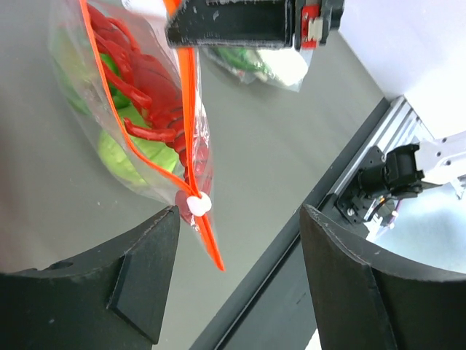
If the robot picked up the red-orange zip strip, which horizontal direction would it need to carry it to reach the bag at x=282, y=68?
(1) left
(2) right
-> 2
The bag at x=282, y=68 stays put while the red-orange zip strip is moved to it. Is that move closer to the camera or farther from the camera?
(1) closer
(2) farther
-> 2
